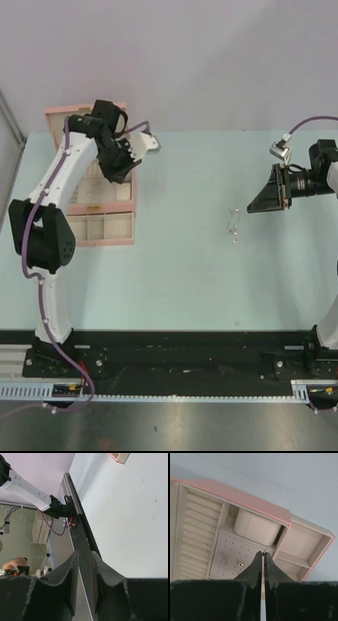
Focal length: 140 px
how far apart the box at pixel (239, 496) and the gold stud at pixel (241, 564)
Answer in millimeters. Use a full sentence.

The vector from the box at pixel (239, 496) to the gold stud at pixel (241, 564) has a length of 116 millimetres.

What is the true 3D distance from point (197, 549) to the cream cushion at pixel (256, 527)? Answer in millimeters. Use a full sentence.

The Euclidean distance from point (197, 549) to the cream cushion at pixel (256, 527) measures 124 millimetres.

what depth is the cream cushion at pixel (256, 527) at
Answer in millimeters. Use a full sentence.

The z-distance from the camera to the cream cushion at pixel (256, 527) is 209 millimetres.

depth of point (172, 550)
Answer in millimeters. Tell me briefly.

The distance from the camera to point (172, 550) is 257 millimetres.

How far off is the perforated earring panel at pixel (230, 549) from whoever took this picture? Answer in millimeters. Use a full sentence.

Along the camera's viewing axis, the perforated earring panel at pixel (230, 549) is 239 millimetres out.

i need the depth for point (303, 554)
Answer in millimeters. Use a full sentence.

The estimated depth of point (303, 554) from the camera is 291 millimetres.

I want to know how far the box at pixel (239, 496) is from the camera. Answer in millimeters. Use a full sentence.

The box at pixel (239, 496) appears at a camera distance of 224 millimetres.

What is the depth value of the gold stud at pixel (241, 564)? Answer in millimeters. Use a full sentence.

The distance from the camera to the gold stud at pixel (241, 564) is 246 millimetres.

